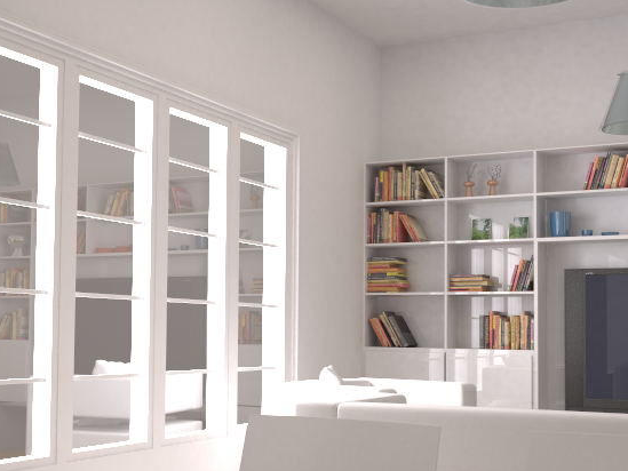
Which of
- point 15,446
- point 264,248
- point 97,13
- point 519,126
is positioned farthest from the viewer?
point 519,126

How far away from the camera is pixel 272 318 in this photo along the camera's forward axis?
6773 millimetres

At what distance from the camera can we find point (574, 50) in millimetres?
7918

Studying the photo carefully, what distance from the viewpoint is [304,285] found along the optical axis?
7116mm

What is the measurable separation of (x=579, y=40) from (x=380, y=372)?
115 inches

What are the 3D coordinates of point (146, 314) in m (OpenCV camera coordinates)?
(-0.90, 0.43, 5.40)

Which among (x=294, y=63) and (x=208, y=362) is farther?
(x=294, y=63)

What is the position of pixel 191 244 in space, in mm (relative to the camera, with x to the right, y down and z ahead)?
(-715, 50, 5887)

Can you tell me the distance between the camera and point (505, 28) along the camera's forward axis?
26.5ft

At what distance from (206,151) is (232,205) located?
0.39 metres

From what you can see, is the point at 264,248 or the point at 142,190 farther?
the point at 264,248

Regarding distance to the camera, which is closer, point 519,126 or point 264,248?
point 264,248

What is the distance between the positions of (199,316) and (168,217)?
648 millimetres

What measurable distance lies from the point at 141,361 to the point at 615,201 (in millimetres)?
3930

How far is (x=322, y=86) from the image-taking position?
7.49m

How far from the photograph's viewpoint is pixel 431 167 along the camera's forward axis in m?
8.23

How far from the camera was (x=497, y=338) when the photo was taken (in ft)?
25.1

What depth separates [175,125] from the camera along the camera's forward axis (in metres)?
5.78

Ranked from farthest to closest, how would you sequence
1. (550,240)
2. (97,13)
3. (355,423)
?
(550,240) > (97,13) > (355,423)

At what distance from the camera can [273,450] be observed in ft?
7.75

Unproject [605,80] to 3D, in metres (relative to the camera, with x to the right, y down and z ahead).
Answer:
(2.15, -1.14, 7.80)

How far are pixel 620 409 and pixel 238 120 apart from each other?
3453mm

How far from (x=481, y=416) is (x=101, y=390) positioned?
2.16 m
